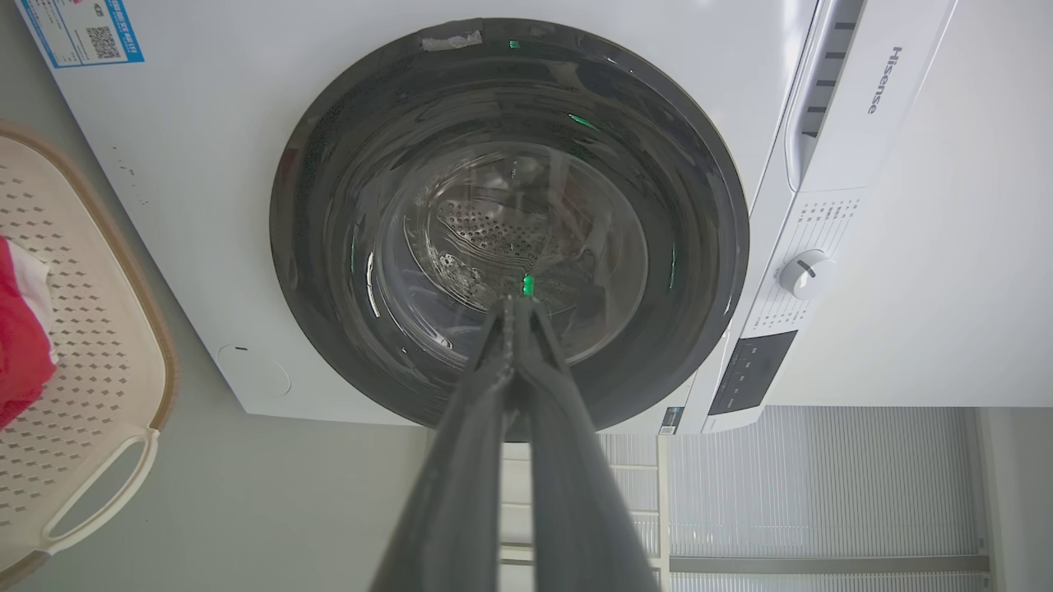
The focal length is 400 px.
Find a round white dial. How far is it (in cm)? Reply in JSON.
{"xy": [806, 276], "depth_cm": 47.3}
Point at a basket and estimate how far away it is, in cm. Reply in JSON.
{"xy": [100, 409], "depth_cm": 37.4}
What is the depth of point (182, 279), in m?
0.519
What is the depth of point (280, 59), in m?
0.356
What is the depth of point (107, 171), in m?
0.440
